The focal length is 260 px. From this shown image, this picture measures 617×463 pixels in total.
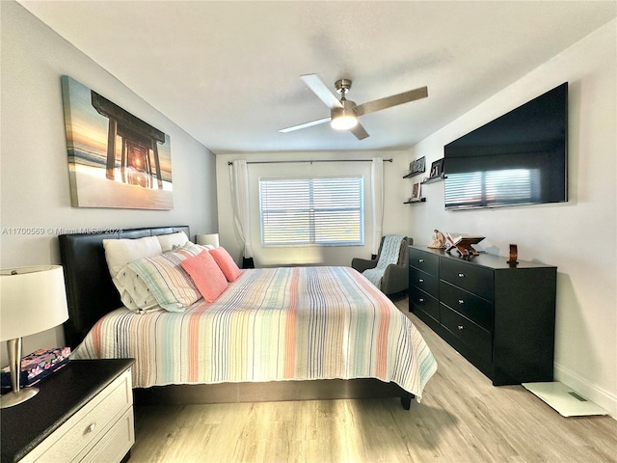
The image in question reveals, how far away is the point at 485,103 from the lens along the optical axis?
2.63 m

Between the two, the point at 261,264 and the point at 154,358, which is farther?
the point at 261,264

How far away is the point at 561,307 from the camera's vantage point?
193 cm

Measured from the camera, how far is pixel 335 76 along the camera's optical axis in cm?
207

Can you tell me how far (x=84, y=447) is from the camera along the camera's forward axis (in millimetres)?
1112

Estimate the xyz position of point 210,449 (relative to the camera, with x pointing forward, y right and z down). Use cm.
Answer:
(149, -55, 122)

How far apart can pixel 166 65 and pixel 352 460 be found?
8.98 ft

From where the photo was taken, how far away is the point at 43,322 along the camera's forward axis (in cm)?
102

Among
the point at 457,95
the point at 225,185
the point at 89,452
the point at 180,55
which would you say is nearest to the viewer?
the point at 89,452

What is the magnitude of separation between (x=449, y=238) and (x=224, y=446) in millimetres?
2612

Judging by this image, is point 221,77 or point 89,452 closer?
point 89,452

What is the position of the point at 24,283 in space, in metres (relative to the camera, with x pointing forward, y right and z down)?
(0.98, -1.05, 0.19)

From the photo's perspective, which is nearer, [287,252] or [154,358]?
[154,358]

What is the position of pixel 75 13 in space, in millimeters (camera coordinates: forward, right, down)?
(1416, -1248, -1165)

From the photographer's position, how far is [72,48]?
1680 mm

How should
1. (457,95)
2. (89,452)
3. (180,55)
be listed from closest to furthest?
1. (89,452)
2. (180,55)
3. (457,95)

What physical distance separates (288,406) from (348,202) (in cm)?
344

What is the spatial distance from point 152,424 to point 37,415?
0.84 meters

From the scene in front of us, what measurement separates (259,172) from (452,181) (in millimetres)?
2983

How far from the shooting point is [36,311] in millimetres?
999

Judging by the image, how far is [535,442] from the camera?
148 centimetres

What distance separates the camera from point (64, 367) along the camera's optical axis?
1.35 meters

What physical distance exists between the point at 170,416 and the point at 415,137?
13.5ft
